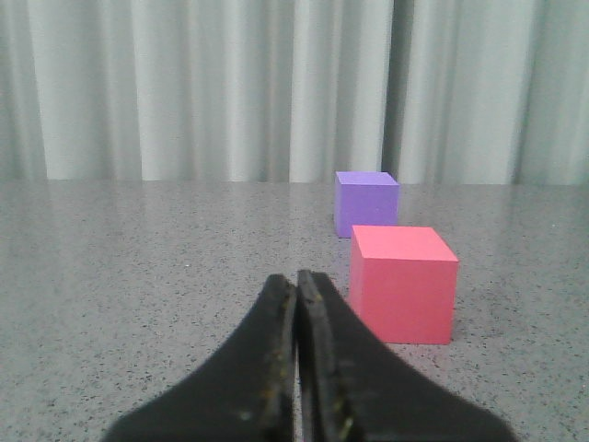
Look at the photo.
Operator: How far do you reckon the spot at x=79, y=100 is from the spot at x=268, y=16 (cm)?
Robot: roughly 30.5 cm
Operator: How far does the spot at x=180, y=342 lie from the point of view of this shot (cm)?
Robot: roughly 29.9 cm
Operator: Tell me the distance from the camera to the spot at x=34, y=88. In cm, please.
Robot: roughly 66.8 cm
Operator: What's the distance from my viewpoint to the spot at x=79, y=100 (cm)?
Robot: roughly 67.7 cm
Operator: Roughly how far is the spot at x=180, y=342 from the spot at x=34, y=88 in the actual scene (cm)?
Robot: roughly 54.3 cm
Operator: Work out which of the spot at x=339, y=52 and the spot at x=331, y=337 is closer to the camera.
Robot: the spot at x=331, y=337
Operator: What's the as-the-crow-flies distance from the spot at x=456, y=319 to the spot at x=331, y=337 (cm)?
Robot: roughly 28.6 cm
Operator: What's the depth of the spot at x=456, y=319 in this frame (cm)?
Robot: roughly 33.5 cm
